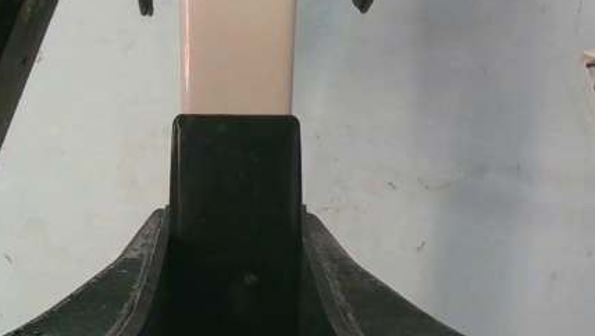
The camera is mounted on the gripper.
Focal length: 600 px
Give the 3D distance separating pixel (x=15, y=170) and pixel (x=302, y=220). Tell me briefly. The distance of pixel (x=15, y=170) from pixel (x=302, y=220) is about 10 inches.
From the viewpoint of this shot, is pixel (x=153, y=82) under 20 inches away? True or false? true
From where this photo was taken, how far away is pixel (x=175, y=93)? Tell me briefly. The camera sees pixel (x=175, y=93) at a depth of 14 inches.
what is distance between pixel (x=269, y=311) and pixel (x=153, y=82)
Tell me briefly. The real-world distance between pixel (x=269, y=311) and pixel (x=153, y=82) is approximately 10 inches.
